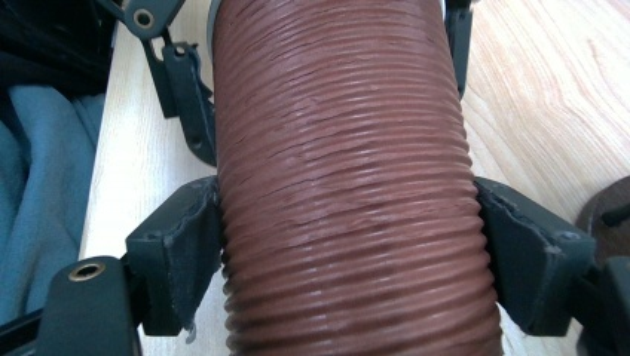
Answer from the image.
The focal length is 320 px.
**how far away is the cup at (342, 149) from the camera in this shot
A: 26.5 cm B: 6.5 cm C: 3.2 cm D: 13.1 cm**
B

**What distance separates the cup at (342, 149) from point (415, 195)?**
1.7 cm

**How far away from the viewer does point (37, 74) sit?
A: 23.7 cm B: 41.6 cm**
A

**In this image, is point (400, 61) over 5 cm away from the camera?
A: No B: Yes**
B

**At what distance from the camera does point (369, 70) appear?
A: 11.5 cm B: 4.2 cm C: 19.2 cm D: 7.0 cm**
D

**Quick one: depth of point (592, 335)?
A: 2.9 cm B: 2.0 cm C: 6.1 cm D: 4.2 cm**
C

